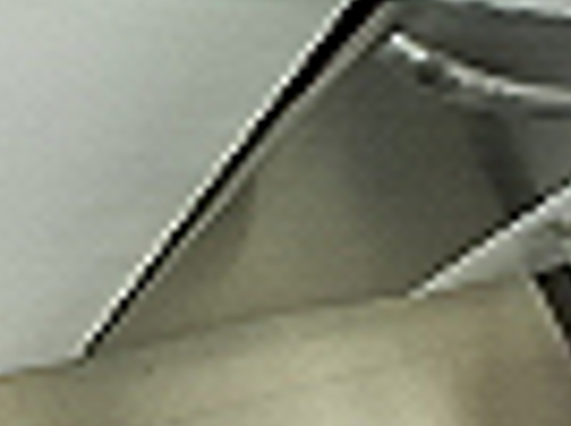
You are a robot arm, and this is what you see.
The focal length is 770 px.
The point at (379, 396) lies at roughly 1.41 meters from the camera.
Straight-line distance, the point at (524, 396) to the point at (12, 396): 1.01 meters.
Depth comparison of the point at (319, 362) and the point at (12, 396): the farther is the point at (319, 362).
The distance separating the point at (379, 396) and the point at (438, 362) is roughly 0.18 meters.
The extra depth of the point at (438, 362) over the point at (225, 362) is 0.23 meters.
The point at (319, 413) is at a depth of 1.33 meters.
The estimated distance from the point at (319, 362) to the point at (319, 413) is 0.09 meters.
